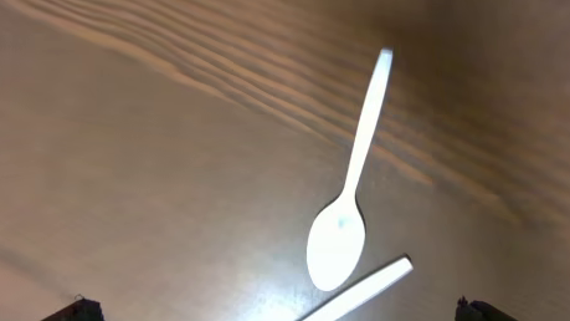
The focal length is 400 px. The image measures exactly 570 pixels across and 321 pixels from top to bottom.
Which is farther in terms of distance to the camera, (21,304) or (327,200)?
(21,304)

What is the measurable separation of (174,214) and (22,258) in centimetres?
13.5

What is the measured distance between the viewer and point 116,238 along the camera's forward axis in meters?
0.305

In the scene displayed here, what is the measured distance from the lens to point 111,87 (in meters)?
0.309

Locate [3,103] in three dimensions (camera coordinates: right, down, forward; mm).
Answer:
(-229, -46, 321)

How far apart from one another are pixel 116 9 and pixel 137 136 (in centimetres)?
9.9

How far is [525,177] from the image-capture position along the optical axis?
267 mm

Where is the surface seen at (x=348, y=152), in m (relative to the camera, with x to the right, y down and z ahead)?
(0.044, -0.005, 0.283)

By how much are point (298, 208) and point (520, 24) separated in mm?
191

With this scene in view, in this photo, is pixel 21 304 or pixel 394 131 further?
pixel 21 304

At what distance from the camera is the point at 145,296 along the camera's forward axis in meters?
0.300

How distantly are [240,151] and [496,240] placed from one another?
0.607 ft

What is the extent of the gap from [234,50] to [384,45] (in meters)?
0.106

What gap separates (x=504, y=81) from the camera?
0.890 ft

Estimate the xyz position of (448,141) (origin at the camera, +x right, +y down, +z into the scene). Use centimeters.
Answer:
(11.0, -1.3, 27.4)

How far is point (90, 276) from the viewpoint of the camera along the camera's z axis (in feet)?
1.006

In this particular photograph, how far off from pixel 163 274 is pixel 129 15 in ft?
0.650

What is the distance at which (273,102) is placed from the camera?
11.47 inches

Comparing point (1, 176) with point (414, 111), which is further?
point (1, 176)

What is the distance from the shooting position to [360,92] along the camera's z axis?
28.4cm

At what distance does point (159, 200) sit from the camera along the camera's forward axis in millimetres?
301
